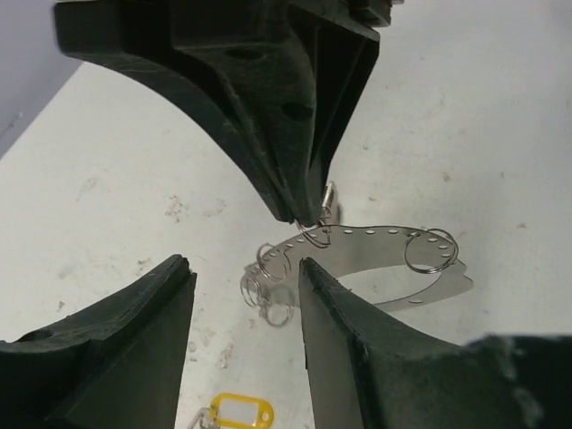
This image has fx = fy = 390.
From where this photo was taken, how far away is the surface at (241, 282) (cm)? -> 34.3
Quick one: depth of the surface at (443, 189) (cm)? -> 34.9
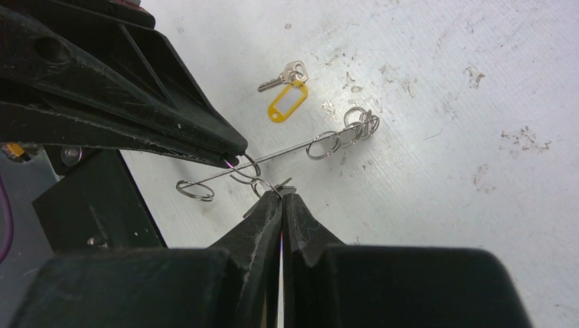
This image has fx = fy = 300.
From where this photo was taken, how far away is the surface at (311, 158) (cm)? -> 29.5
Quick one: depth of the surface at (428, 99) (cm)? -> 27.5
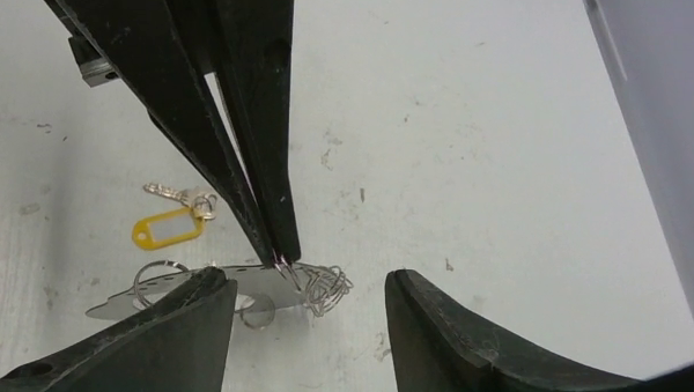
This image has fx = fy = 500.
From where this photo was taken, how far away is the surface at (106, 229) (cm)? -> 32.0
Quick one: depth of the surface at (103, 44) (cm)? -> 11.2
